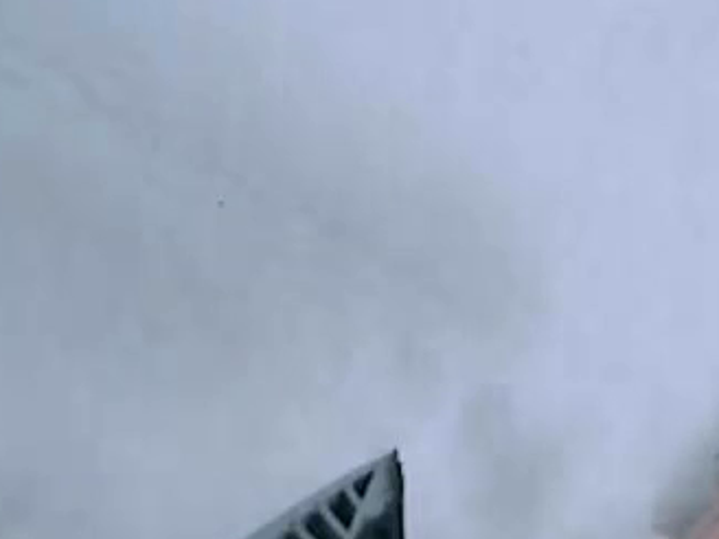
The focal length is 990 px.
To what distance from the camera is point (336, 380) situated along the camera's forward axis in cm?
17.2

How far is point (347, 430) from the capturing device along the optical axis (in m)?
0.171

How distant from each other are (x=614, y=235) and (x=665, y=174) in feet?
0.048

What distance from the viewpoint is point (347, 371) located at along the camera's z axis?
0.172 m

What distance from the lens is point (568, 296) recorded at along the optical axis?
173 millimetres

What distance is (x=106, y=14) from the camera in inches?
7.06

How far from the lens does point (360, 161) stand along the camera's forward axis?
0.579 feet

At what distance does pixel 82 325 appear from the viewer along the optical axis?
0.173 m

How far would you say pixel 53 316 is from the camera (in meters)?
0.173

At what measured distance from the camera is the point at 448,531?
0.554ft

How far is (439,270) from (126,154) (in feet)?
0.189

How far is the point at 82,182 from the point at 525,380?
84mm

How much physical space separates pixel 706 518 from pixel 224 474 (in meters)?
0.084

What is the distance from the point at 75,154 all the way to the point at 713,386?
11.8 centimetres

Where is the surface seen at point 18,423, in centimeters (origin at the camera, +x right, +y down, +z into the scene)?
(-5.7, 2.6, 17.1)

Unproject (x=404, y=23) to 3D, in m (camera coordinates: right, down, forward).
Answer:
(0.008, -0.044, 0.180)

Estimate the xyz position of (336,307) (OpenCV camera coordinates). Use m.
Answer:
(-0.004, 0.007, 0.173)
